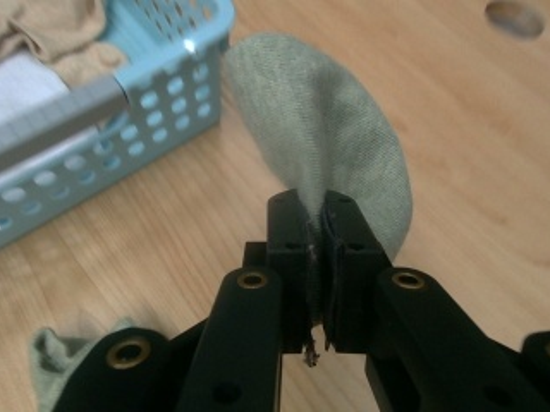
By what amount is the tan sock located at (x=36, y=33) deeper than the grey-green sock located at (x=337, y=146)? Reply in plain English. -> The depth of the tan sock located at (x=36, y=33) exceeds that of the grey-green sock located at (x=337, y=146) by 13.9 cm.
